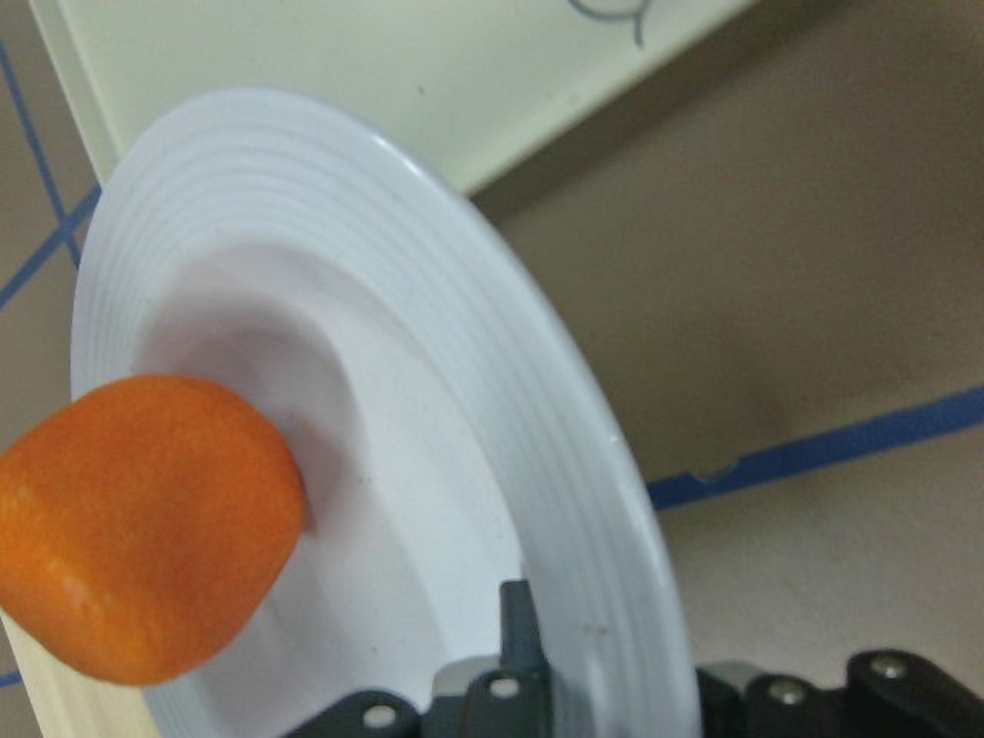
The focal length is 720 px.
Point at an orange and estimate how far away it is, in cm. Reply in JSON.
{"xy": [151, 500], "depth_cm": 15.8}
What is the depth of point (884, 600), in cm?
20.6
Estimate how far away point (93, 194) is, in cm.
39.3
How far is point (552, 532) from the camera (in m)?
0.12
